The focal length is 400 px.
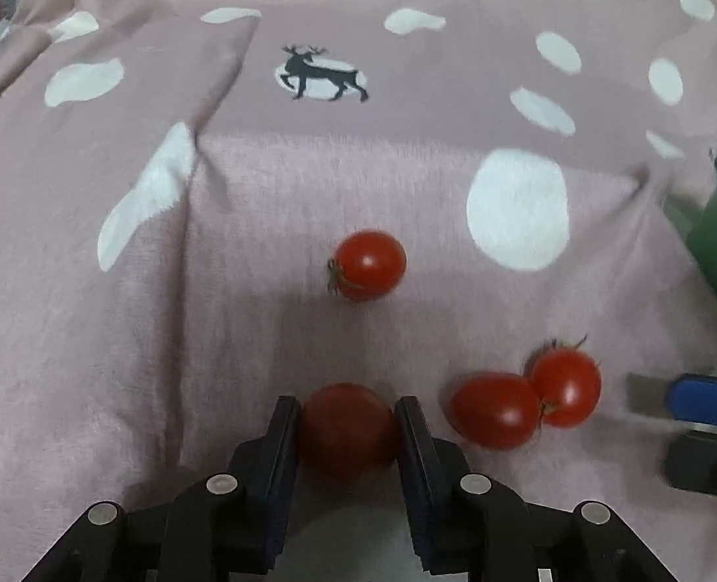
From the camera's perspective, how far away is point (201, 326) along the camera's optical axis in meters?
0.131

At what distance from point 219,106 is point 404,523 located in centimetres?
22.2

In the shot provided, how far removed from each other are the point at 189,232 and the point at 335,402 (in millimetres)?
85

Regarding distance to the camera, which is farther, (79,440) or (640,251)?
(640,251)

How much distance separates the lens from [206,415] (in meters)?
0.118

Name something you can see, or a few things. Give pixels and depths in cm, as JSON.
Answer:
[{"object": "cherry tomato", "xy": [346, 428], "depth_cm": 10.3}]

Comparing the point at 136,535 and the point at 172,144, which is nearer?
the point at 136,535

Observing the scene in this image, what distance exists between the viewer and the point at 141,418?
9.2 centimetres

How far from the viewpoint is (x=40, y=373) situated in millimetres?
115

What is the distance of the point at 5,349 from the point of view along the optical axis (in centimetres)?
11.6

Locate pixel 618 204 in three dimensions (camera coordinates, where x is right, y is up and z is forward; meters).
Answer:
(0.158, 0.053, 0.205)

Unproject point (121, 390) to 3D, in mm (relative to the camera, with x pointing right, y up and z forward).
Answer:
(-64, -27, 93)

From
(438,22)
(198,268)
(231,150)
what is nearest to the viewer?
(198,268)

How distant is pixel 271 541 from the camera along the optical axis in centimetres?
6.8

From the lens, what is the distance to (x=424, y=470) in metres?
0.083

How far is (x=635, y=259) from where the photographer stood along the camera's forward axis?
0.193 metres

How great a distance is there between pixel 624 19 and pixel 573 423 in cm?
60.9

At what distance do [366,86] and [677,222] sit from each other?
0.267m
